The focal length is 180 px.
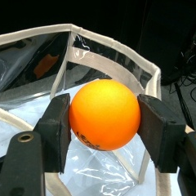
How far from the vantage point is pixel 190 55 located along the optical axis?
1.68 metres

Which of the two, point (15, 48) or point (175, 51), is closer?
point (15, 48)

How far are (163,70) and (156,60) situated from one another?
0.11 meters

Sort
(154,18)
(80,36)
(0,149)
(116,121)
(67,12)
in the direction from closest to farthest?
(116,121), (80,36), (0,149), (67,12), (154,18)

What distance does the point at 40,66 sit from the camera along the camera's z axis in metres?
0.28

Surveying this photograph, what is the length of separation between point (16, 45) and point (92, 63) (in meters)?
0.12

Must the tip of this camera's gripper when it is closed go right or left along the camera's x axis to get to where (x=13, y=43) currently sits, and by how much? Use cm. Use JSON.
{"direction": "left", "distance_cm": 11.3}

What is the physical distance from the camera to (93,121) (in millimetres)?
74

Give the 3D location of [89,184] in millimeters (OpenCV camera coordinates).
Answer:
(-14, 140, 284)

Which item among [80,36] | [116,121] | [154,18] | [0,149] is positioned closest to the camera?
[116,121]

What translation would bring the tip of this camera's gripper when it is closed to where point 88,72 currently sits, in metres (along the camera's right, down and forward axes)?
(-0.022, -0.055, 0.224)

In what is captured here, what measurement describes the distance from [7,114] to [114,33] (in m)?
1.32

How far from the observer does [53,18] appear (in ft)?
2.77

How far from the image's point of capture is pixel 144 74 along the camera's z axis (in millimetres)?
195

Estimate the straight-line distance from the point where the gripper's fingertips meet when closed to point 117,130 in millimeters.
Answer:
39

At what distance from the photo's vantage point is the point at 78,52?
0.29 metres

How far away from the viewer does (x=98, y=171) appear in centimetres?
30.2

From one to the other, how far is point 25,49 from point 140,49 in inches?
51.37

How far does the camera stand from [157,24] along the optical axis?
1.32m

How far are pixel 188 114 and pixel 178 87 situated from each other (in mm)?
308

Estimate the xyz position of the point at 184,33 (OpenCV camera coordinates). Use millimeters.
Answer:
(653, -483, 1362)

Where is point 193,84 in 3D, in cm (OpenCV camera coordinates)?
(85.9, -12.2, 164.2)

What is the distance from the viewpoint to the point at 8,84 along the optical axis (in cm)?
25.7

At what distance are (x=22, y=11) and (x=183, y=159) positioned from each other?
802mm

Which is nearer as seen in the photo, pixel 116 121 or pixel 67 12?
pixel 116 121

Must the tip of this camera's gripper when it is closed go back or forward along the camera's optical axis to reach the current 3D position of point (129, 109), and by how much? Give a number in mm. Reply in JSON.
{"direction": "back", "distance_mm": 35}

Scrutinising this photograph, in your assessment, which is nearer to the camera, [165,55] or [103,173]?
[103,173]
